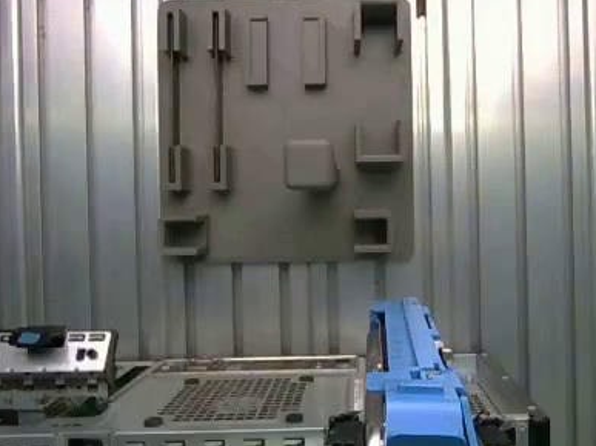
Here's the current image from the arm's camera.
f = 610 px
Q: Can you tell how far pixel <14, 242> is from the camera, in centimeters? Reply in plain English.
A: Roughly 53.6 centimetres.
Q: what depth is pixel <527, 68> at
(in centimeters) Reply in plain English.
A: Maybe 48.9 centimetres.
Q: Camera-to-pixel <316, 342> range, in centimeters? Reply in plain English.
A: The depth is 51.1 centimetres.
Q: Check if pixel <102, 426> is closer to camera than pixel <133, 197>.
A: yes
Q: How far is pixel <65, 177> from where the picture was taken, in centimeters? Reply in plain English.
A: Roughly 53.0 centimetres.
Q: If I'm looking through this camera, how far away is pixel <527, 268>, in centimeters? Reply in plain English.
A: Somewhere near 49.1 centimetres.
